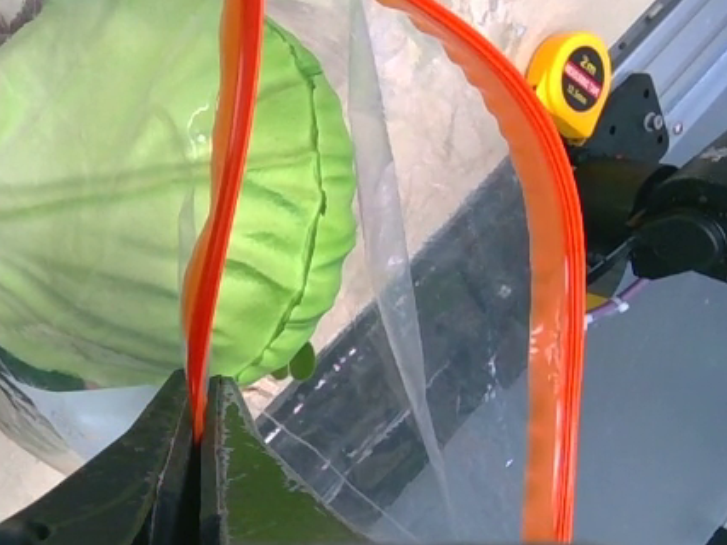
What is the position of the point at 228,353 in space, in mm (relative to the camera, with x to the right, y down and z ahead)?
(-27, 16, 146)

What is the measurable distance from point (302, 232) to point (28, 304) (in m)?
0.06

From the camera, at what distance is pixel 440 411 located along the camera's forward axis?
497mm

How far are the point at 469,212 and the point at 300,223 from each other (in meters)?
0.33

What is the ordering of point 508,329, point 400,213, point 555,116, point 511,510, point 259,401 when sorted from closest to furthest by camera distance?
point 259,401, point 400,213, point 555,116, point 508,329, point 511,510

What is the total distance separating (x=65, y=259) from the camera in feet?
0.48

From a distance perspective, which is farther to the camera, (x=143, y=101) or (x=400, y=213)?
(x=400, y=213)

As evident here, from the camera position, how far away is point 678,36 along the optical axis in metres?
0.56

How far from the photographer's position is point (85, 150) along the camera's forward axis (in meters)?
0.14

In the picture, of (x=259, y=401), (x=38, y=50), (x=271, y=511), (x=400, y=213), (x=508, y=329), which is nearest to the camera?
(x=271, y=511)

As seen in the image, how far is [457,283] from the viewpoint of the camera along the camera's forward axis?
47.9 cm

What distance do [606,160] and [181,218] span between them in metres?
0.40

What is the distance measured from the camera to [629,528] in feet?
2.25

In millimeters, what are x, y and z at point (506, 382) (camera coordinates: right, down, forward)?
(96, 76, 531)

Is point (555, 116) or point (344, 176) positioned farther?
point (555, 116)

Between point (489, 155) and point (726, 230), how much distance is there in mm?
134

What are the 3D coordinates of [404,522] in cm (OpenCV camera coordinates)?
(2.5, 16.4, 49.7)

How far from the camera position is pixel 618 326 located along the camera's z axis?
59.7 centimetres

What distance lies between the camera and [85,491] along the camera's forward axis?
0.271 ft

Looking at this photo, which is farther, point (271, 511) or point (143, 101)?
point (143, 101)

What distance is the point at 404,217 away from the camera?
440 mm

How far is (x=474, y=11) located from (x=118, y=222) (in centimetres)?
34.5

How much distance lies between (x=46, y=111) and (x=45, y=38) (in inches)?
0.60
